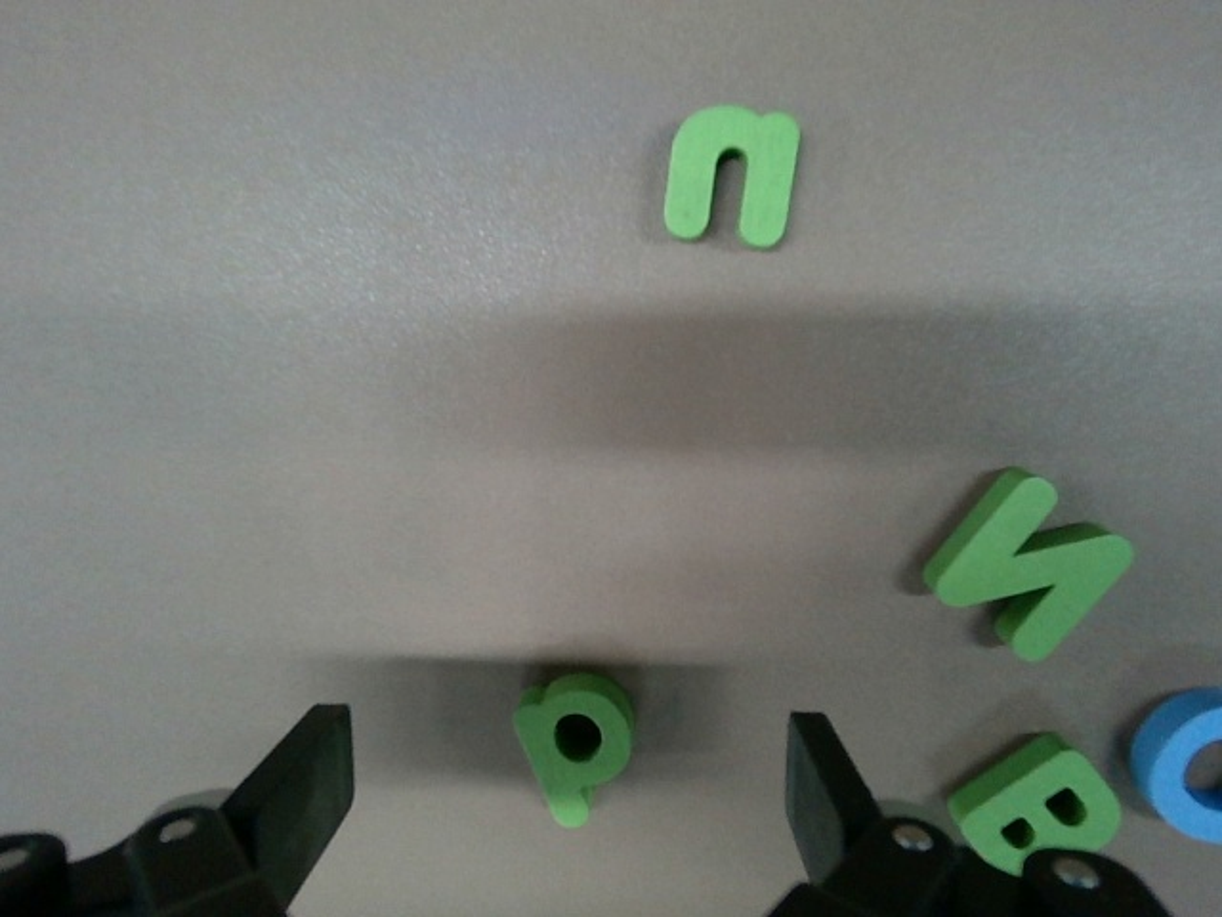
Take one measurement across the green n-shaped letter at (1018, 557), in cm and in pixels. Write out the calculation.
True size ≈ 3.1 cm
Opposite edges: (968, 516), (1085, 612)
Size in the image = √((1085 - 968)² + (612 - 516)²) = 151 px
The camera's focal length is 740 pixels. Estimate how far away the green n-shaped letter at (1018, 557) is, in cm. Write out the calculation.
Depth = focal length × true size / size in the image = 740 × 3.1 / 151 = 15.2 cm
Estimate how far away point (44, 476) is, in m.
0.16
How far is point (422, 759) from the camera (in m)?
0.17
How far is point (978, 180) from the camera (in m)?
0.14
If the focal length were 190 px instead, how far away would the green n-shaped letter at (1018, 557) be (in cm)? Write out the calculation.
Depth = focal length × true size / size in the image = 190 × 3.1 / 151 = 3.9 cm
